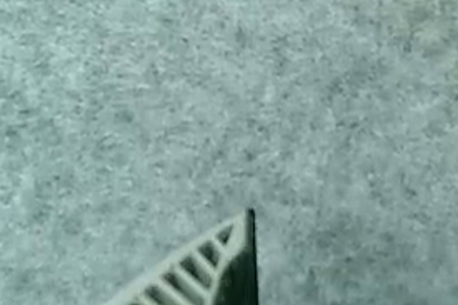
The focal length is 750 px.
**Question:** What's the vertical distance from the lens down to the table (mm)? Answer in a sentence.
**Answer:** It's 173 mm up.

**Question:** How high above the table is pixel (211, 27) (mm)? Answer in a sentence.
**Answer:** It's 0 mm up.

